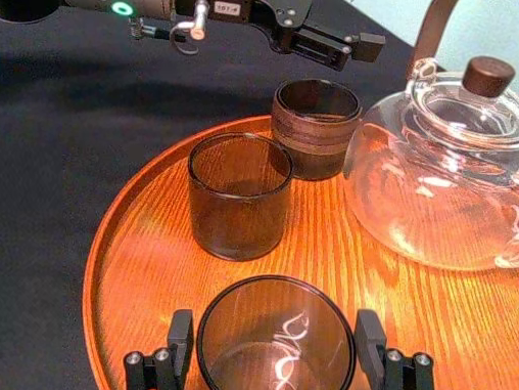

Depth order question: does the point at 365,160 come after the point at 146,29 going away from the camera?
No
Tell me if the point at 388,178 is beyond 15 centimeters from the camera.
Yes
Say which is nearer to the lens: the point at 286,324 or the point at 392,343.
point at 286,324
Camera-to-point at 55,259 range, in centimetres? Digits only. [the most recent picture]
26.3
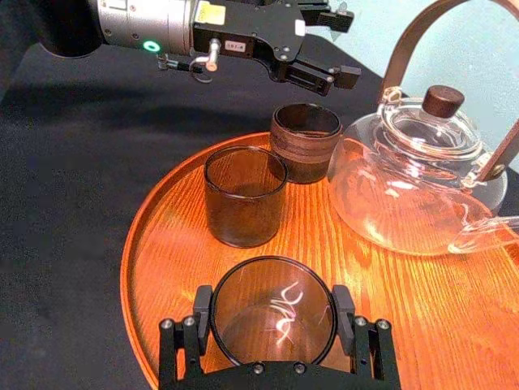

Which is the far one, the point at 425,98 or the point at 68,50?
point at 68,50
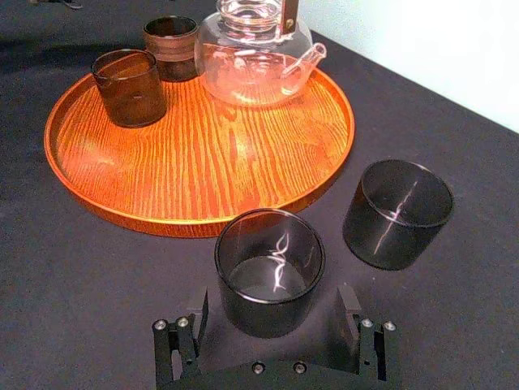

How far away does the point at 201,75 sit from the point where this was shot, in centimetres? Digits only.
37.7
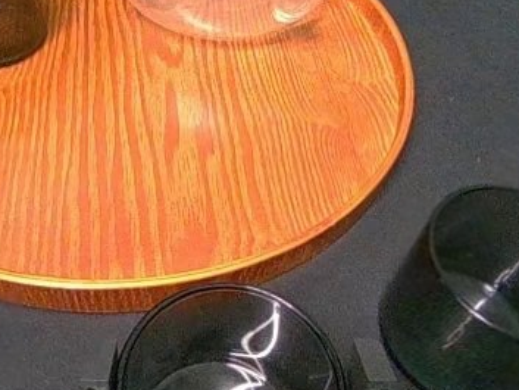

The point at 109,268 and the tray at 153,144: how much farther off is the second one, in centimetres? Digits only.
5.0
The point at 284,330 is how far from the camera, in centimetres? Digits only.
19.2
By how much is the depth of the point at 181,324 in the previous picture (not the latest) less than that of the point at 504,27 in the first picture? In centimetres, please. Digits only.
30.3
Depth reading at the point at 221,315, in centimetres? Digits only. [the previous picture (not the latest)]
21.9
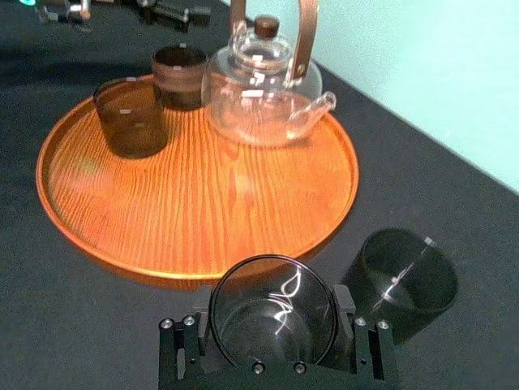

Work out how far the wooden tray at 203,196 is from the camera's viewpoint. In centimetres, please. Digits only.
31.3
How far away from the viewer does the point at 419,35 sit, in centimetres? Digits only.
40.8
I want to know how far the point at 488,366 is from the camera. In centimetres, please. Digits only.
22.7
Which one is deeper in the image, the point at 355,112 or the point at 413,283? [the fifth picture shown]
point at 355,112
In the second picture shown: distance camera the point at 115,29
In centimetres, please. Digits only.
26.4
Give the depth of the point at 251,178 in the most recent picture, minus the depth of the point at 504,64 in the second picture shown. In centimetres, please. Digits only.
-5.5
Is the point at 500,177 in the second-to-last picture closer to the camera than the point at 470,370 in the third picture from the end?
No
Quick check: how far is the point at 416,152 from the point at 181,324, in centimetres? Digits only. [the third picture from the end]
29.7
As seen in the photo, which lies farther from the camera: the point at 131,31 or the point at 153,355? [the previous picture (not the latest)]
point at 131,31
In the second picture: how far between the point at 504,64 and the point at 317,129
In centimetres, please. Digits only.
26.1
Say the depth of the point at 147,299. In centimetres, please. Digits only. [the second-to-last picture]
22.7
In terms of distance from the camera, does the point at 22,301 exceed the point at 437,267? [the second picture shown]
No
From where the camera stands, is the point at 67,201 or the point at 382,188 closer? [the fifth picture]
point at 67,201
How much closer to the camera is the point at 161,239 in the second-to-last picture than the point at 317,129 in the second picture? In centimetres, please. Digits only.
9.2
